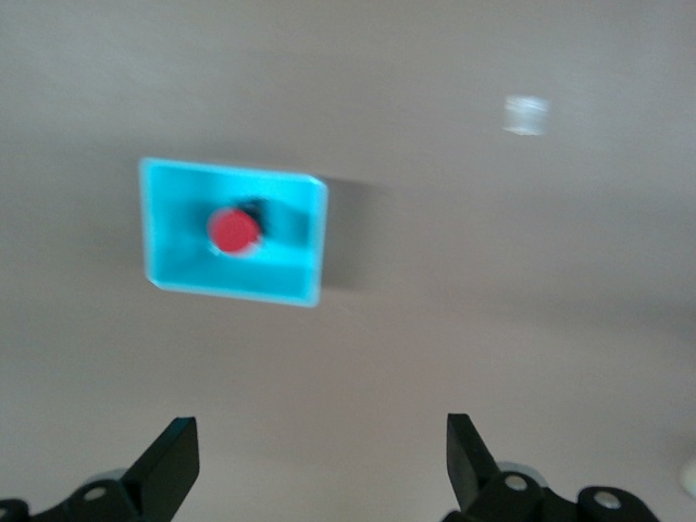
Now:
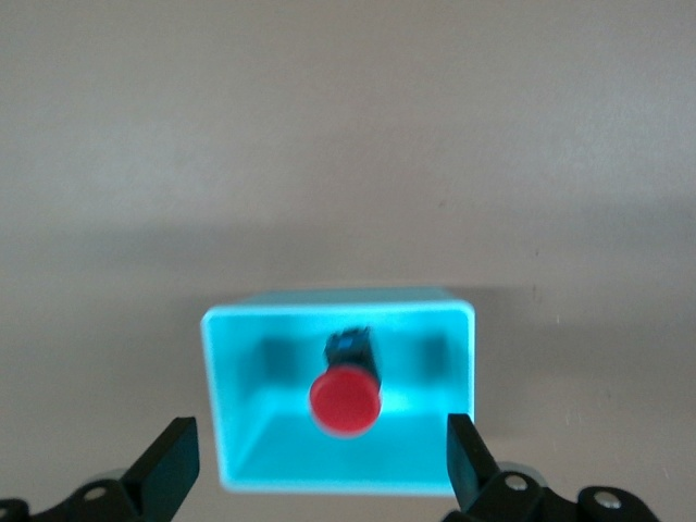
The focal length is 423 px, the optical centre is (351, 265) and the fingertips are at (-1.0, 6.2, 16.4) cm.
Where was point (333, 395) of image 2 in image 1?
[224, 225]
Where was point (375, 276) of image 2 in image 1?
[273, 162]
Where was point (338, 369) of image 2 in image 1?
[232, 209]
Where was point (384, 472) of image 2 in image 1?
[256, 286]
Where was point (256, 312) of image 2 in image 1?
[185, 166]
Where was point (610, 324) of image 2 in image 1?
[431, 219]
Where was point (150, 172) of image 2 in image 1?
[112, 54]
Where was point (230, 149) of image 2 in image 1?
[175, 46]
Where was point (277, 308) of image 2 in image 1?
[197, 167]
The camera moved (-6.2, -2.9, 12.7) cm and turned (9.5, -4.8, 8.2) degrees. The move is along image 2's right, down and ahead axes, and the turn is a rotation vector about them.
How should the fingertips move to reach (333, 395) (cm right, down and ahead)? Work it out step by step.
Same point in image 1: (224, 225)
Lens distortion: small
Corrected for the turn = (224, 225) rotated by (-9.5, 4.8, -8.2) degrees = (262, 311)
Parallax in y = 311 − 395 = -84 px
Pixels from centre = 311 − 265 = 46 px
Depth = (focal length × move down − pixels from centre × move ahead) ÷ parallax = (423 × (-2.9) − 46 × 12.7) ÷ (-84) = (-1226.7 − 584.2) ÷ (-84) = -1810.9 ÷ (-84) = 21.6 cm
Right of the camera = (x − centre x) × depth ÷ focal length = (333 − 351) × 21.6 ÷ 423 = -0.9 cm
Down from the camera = (y − centre y) × depth ÷ focal length = (395 − 265) × 21.6 ÷ 423 = 6.6 cm
Offset = (right, down, depth) − fingertips = (-0.9, 6.6, 21.6) − (-1.0, 6.2, 16.4) = (0.1, 0.4, 5.2) cm
Between the fingers? no
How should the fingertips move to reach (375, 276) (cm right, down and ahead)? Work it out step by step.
Same point in image 1: (273, 162)
Lens distortion: small
Corrected for the turn = (273, 162) rotated by (-9.5, 4.8, -8.2) degrees = (302, 244)
Parallax in x = 302 − 375 = -73 px
Pixels from centre = 302 − 351 = -49 px
Depth = (focal length × move right − pixels from centre × move ahead) ÷ parallax = (423 × (-6.2) − (-49) × 12.7) ÷ (-73) = (-2622.6 − (-622.3)) ÷ (-73) = -2000.3 ÷ (-73) = 27.4 cm
Right of the camera = (x − centre x) × depth ÷ focal length = (375 − 351) × 27.4 ÷ 423 = 1.6 cm
Down from the camera = (y − centre y) × depth ÷ focal length = (276 − 265) × 27.4 ÷ 423 = 0.7 cm
Offset = (right, down, depth) − fingertips = (1.6, 0.7, 27.4) − (-1.0, 6.2, 16.4) = (2.6, -5.5, 11.0) cm
Between the fingers? no
